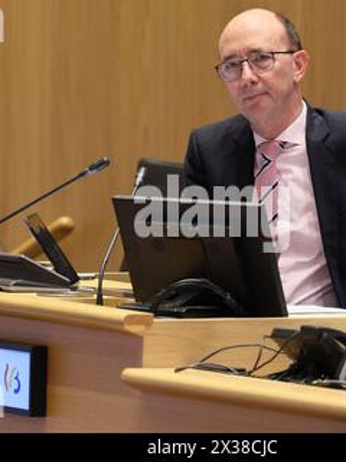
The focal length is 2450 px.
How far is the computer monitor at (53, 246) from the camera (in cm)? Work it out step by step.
Opposite edges: (30, 214), (74, 284)
Actual span ~ 20.2 cm
Span in the image = sqrt((74 - 30)**2 + (284 - 214)**2) = 83 px
Distance from the camera = focal length * actual span / span in the image = 2450 * 20.2 / 83 = 596.3 cm
